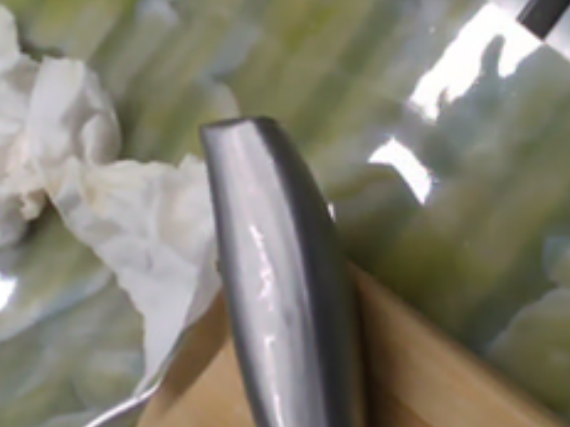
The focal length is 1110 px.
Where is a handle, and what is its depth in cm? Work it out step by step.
Location: (285, 265)
Opposite edges: (241, 363), (359, 341)
Size in the image = sqrt((359 - 241)**2 + (363 - 341)**2) = 120 px
Physical size ~ 2.8 cm
Distance from the camera = focal length * physical size / size in the image = 1110 * 2.8 / 120 = 25.9 cm
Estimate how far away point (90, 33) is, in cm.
36.5
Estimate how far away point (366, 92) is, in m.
0.308
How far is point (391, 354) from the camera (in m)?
0.277
